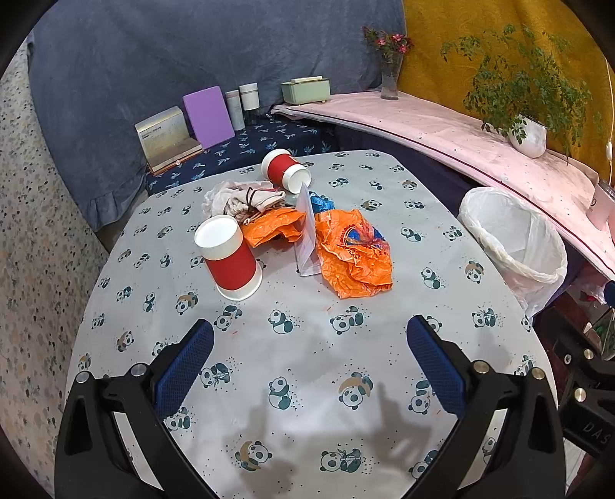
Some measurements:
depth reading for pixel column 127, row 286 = 304mm
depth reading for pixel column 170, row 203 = 481mm
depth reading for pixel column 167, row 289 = 294mm
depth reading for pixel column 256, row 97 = 898mm
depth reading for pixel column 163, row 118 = 712mm
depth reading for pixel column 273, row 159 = 422mm
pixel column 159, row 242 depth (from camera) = 376mm
